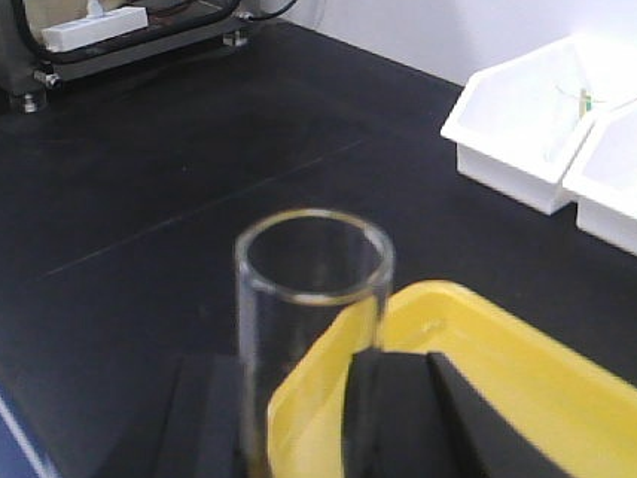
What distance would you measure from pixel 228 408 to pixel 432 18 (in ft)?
3.466

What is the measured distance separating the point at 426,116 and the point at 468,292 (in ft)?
1.377

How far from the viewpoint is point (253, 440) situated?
0.096 meters

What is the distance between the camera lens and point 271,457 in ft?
0.315

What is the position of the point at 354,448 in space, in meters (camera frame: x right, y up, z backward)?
(0.005, -0.026, -0.094)

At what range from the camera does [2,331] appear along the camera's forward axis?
0.648 m

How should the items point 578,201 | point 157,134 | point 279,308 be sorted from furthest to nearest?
1. point 157,134
2. point 578,201
3. point 279,308

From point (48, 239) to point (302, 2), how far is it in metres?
0.717

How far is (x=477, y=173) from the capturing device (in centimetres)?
85.0

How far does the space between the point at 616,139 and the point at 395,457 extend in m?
0.729

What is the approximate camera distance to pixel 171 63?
117.5 centimetres

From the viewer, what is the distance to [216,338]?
638 mm

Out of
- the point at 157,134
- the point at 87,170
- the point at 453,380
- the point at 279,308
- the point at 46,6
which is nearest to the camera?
the point at 279,308

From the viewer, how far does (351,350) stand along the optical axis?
0.091 meters

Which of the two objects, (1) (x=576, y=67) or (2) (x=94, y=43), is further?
(2) (x=94, y=43)

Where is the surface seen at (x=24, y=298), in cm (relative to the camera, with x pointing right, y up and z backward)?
(-27.4, -5.5, -68.6)

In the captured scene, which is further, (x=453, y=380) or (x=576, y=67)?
(x=576, y=67)

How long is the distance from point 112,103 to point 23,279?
1.346 feet

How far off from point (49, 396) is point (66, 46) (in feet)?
2.096

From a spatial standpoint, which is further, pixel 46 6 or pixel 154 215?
pixel 46 6

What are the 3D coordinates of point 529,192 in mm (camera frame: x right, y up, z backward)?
(228, 50, -801)

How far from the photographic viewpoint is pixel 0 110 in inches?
40.55

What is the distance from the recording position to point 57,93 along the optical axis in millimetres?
1081
